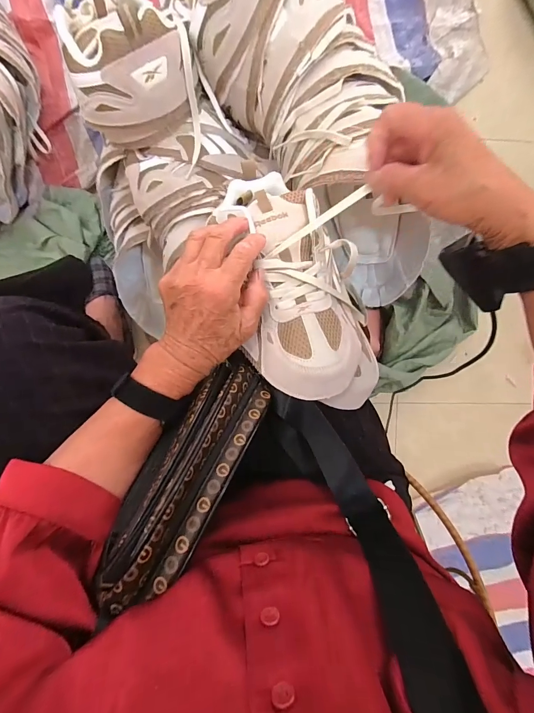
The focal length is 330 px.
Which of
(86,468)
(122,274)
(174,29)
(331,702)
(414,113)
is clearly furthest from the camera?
(122,274)

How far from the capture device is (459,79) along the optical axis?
2.398 feet

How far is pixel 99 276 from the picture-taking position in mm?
691

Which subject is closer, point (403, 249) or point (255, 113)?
point (255, 113)

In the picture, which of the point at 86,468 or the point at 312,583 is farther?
the point at 86,468

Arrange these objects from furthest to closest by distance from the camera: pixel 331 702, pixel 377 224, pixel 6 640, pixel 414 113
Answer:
pixel 377 224, pixel 414 113, pixel 6 640, pixel 331 702

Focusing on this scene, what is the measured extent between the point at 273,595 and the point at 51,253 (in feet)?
2.324

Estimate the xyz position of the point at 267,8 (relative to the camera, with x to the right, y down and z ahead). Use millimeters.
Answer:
(1, -361, 347)

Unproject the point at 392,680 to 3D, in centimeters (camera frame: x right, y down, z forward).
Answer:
(6.5, 16.8, 17.3)

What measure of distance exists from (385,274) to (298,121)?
243 mm

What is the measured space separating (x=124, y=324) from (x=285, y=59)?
0.527m

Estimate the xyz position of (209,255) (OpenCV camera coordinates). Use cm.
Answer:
(-4.8, -8.4, 27.8)

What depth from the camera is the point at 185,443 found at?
0.267 m

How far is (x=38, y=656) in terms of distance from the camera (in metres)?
0.201

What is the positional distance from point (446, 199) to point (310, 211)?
0.122m

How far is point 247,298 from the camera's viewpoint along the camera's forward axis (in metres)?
0.299

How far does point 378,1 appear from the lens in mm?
737

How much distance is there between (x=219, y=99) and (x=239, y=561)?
502 mm

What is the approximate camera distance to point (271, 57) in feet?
1.207

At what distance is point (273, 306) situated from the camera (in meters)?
0.319

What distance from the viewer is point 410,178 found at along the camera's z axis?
259 millimetres

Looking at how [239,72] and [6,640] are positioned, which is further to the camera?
[239,72]

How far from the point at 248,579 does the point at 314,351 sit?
18.3cm
